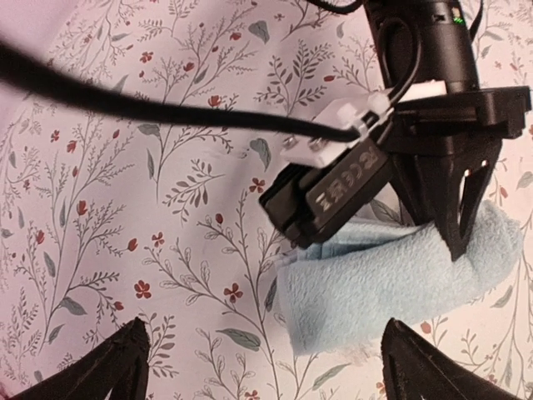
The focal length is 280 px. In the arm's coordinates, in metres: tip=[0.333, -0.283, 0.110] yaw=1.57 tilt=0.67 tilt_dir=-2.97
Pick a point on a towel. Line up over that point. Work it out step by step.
Towel: at (378, 272)
Going straight down, the gripper lands at: (285, 297)
Gap right in the picture ≈ 0.055 m
Gap up in the picture ≈ 0.020 m
Picture right, in the arm's axes = (cos(yaw), sin(yaw)) = (cos(1.57), sin(1.57)) = (0.001, 1.000)
Picture up, in the arm's axes = (-sin(yaw), cos(yaw)) = (-1.000, 0.001)
Move = gap right × picture right + gap up × picture up = 0.055 × (0.001, 1.000) + 0.020 × (-1.000, 0.001) = (-0.020, 0.055) m
Goal = tip + move = (0.333, -0.283) + (-0.020, 0.055) = (0.313, -0.228) m
Distance to move = √((-0.020)² + 0.055²) = 0.059 m
Lined up to begin with (within 0.02 m)? 0.059 ≥ 0.02, so no
